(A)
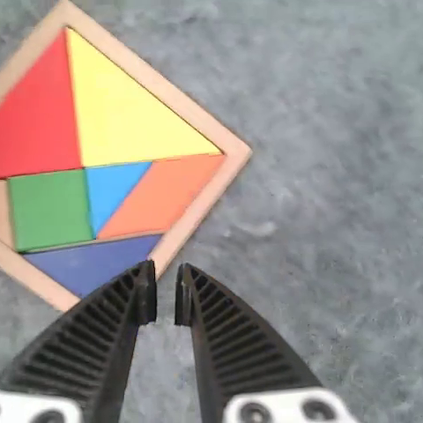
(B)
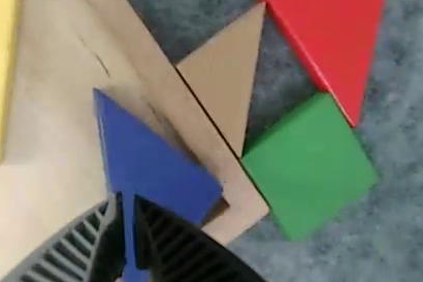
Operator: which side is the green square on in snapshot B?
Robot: right
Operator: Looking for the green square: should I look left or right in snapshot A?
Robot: left
